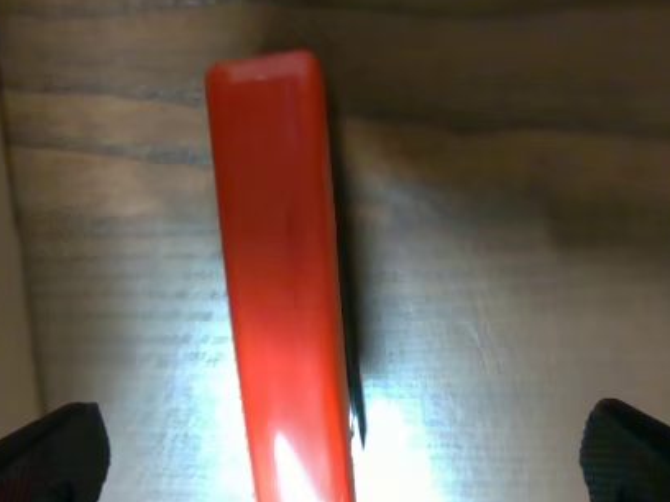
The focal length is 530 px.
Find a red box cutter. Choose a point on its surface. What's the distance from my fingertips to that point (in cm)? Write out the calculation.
Where the fingertips would meet: at (340, 442), depth ≈ 9.5 cm
Red box cutter: at (268, 118), depth ≈ 9.9 cm
Forward = object depth - fingertip depth = 9.9 - 9.5 = 0.4 cm
Right of the fingertips ≈ -1.3 cm
Down from the fingertips ≈ -5.9 cm
Total distance = sqrt(forward^2 + right^2 + down^2) = sqrt(0.4^2 + (-1.3)^2 + (-5.9)^2) = 6.1 cm
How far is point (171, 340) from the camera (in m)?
0.144
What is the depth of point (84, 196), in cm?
13.8
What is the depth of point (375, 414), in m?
0.144
